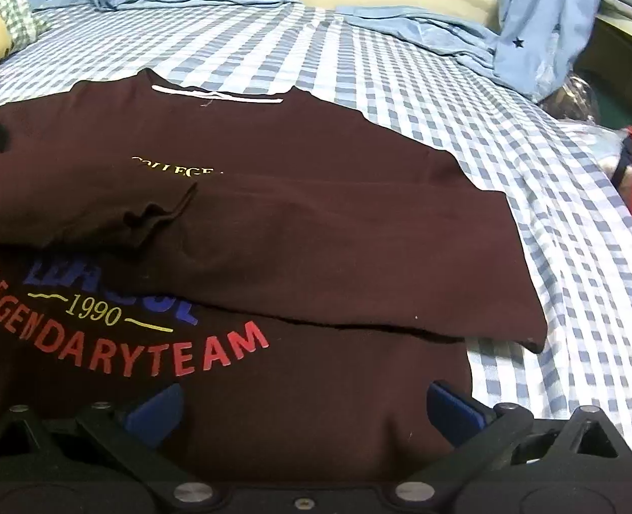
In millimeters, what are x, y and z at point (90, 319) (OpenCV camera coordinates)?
(-146, 38, 212)

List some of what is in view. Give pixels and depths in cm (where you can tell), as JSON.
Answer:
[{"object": "white inner band", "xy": [217, 95]}, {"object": "maroon T-shirt", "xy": [250, 186], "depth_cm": 31.6}]

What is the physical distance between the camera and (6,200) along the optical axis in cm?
25.1

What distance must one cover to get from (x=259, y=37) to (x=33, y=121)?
1.620 ft

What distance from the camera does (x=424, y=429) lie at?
0.20 meters

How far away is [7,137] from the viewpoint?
32.1 cm

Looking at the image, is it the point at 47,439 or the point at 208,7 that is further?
the point at 208,7

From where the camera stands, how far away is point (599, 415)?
0.233 ft

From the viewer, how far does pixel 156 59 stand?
0.54 meters

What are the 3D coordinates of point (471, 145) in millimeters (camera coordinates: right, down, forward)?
(223, -163, 498)

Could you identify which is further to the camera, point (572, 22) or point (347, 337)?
point (572, 22)

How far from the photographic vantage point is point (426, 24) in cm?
92.9

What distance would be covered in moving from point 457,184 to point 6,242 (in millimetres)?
426

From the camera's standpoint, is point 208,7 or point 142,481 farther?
point 208,7

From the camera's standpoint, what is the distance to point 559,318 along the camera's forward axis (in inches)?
10.73

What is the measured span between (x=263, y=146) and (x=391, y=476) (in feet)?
1.04

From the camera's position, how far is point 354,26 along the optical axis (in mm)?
893

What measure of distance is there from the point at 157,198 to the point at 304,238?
117 millimetres
